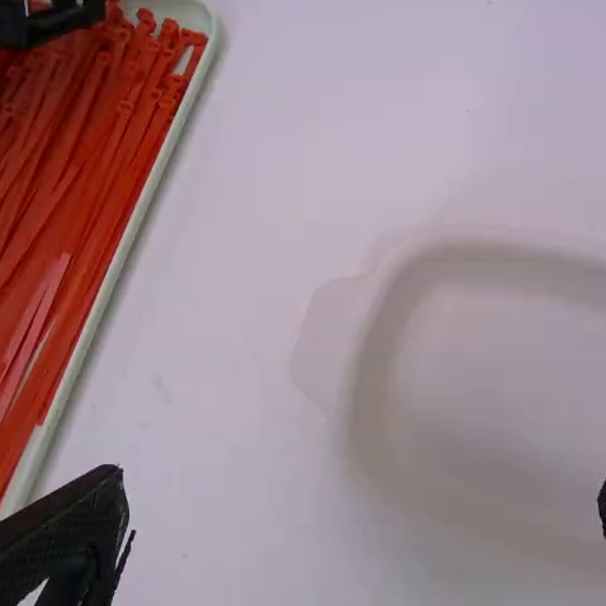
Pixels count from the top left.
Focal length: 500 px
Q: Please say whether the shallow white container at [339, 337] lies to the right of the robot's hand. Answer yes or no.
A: No.
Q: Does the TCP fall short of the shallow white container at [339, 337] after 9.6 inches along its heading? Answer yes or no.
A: No.
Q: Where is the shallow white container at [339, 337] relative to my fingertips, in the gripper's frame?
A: Left: 0.5 inches / down: 1.6 inches / forward: 5.1 inches.
